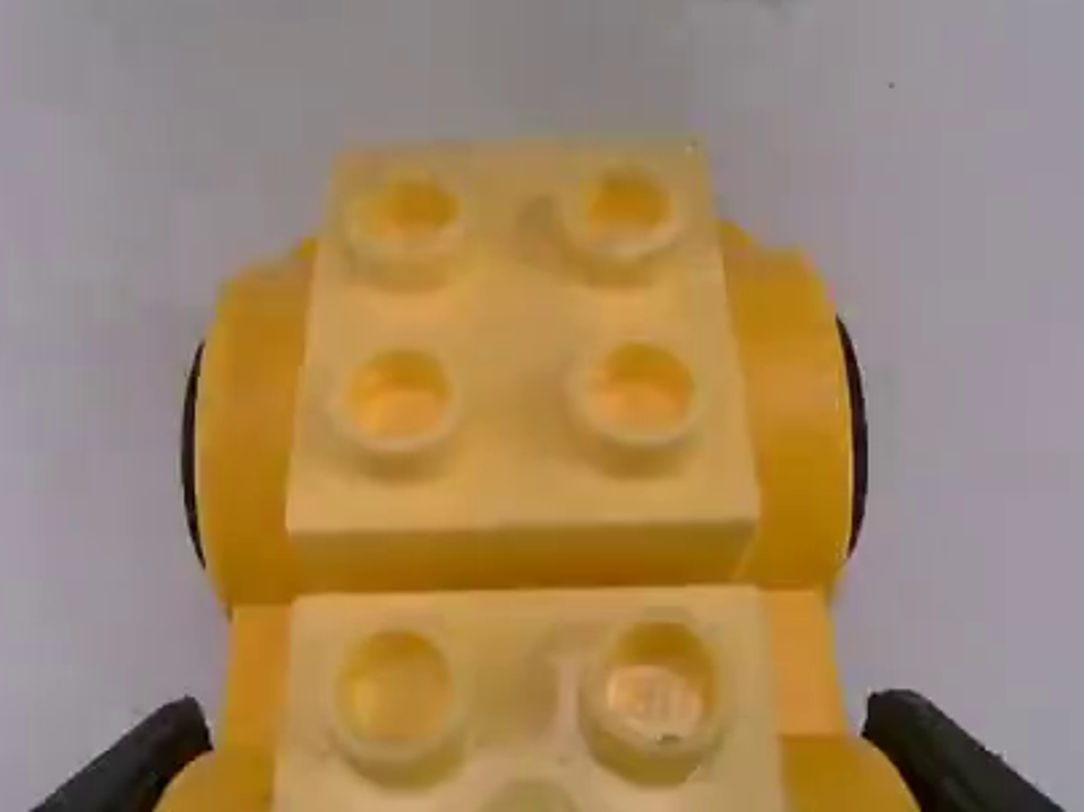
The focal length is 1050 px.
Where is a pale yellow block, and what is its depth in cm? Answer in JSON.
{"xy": [524, 393], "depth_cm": 6.8}
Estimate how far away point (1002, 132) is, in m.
0.149
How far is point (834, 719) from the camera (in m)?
0.077
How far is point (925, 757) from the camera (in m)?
0.074
